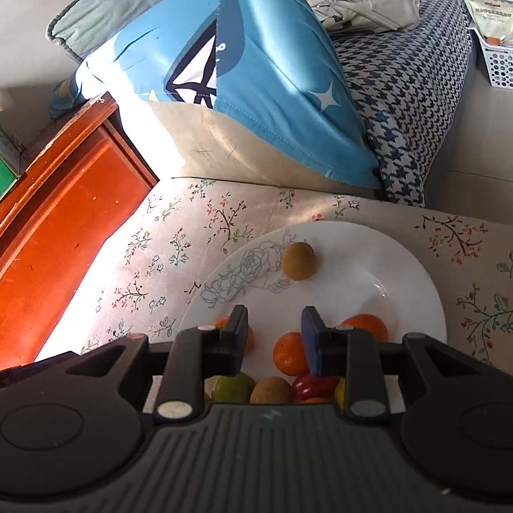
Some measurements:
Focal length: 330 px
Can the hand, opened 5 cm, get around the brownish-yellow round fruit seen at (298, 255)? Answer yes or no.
yes

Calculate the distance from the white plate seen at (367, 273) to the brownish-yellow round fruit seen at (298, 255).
5.4 cm

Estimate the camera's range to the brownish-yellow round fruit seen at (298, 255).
25.0 cm

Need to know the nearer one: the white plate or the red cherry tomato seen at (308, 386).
the red cherry tomato

